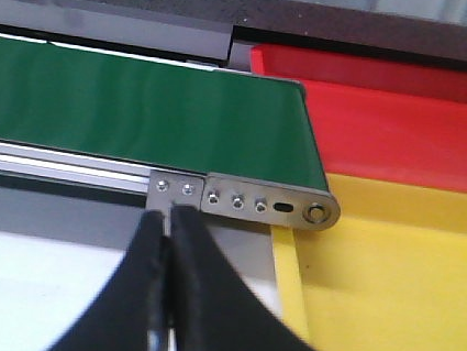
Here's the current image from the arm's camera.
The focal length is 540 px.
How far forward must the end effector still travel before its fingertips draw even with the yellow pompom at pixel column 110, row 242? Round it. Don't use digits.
no yellow pompom in view
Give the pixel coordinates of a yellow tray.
column 410, row 281
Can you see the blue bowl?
no
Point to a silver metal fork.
not in view
